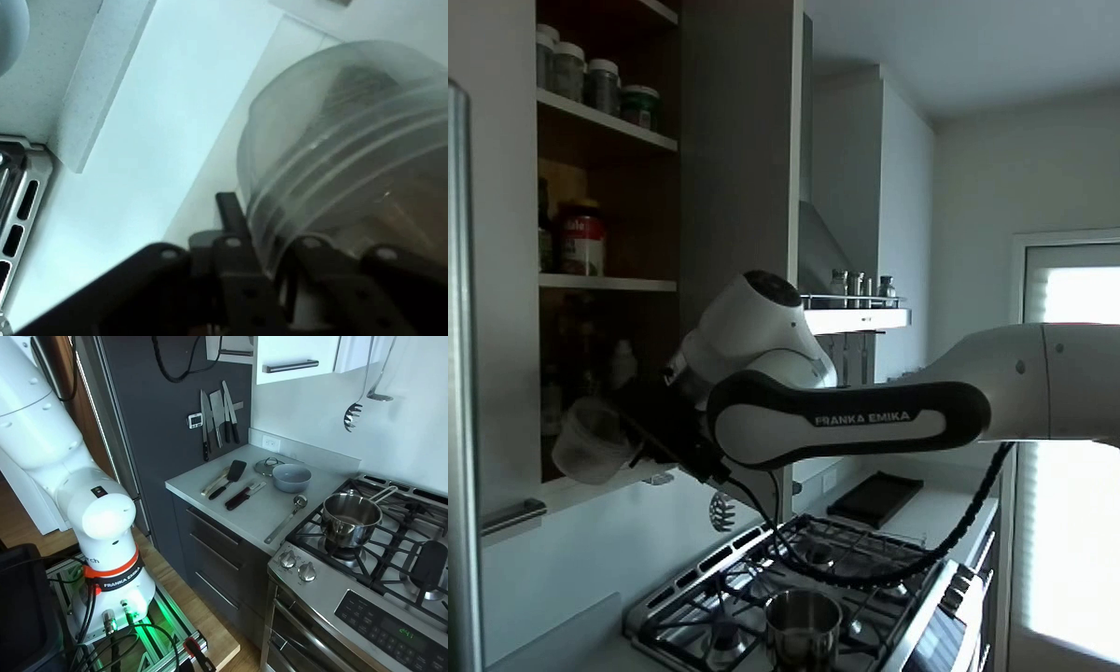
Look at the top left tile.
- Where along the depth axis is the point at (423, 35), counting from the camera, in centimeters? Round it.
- Somewhere near 24 centimeters.
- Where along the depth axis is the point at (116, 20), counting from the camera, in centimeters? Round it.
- Somewhere near 77 centimeters.
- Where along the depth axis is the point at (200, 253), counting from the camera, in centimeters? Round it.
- Somewhere near 13 centimeters.
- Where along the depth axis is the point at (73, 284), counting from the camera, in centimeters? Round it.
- Somewhere near 85 centimeters.
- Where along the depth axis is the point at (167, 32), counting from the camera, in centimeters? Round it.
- Somewhere near 72 centimeters.
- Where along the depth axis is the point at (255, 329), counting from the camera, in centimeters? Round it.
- Somewhere near 9 centimeters.
